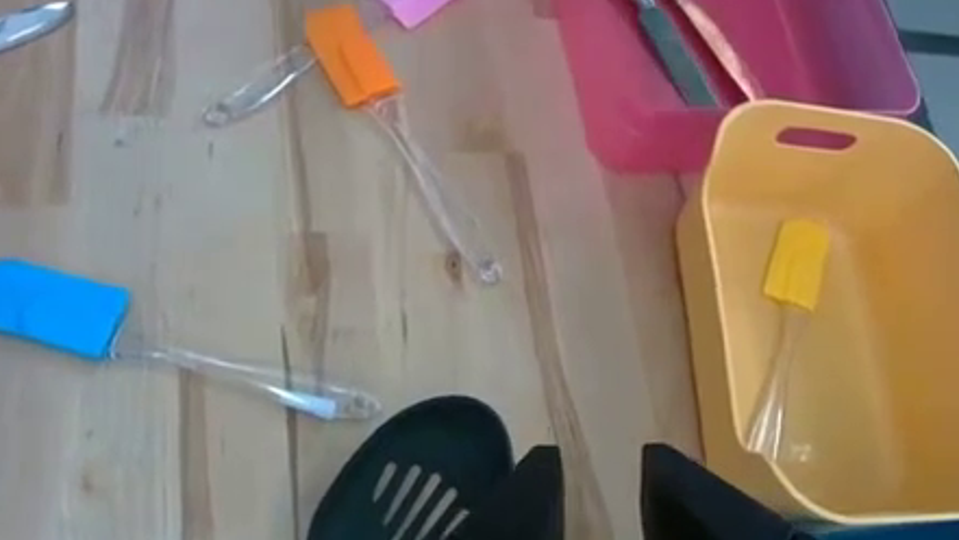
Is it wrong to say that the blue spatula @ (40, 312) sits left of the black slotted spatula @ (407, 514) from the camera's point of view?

no

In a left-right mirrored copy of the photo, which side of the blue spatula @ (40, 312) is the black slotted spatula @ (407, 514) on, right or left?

left

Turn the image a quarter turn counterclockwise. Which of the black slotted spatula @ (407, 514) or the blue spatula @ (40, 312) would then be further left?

the blue spatula

